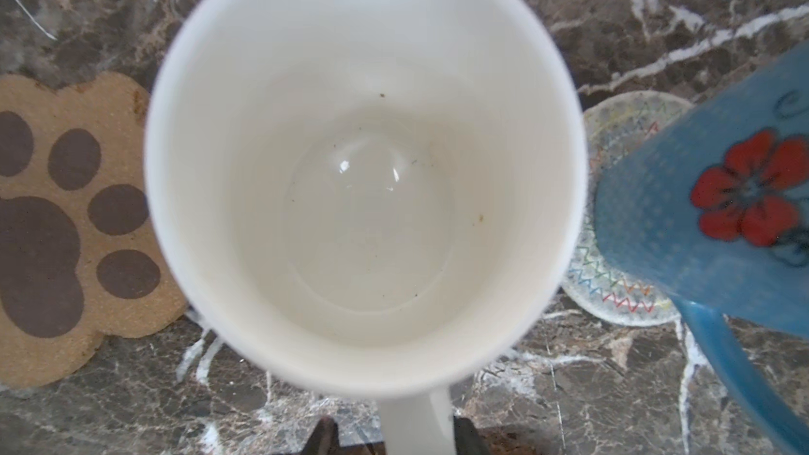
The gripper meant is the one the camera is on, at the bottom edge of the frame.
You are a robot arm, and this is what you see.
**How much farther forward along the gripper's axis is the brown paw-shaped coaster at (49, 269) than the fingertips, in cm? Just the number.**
5.9

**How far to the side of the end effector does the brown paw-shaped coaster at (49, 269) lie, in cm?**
14.1 to the left

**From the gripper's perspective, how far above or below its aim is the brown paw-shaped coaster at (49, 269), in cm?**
2.2 up

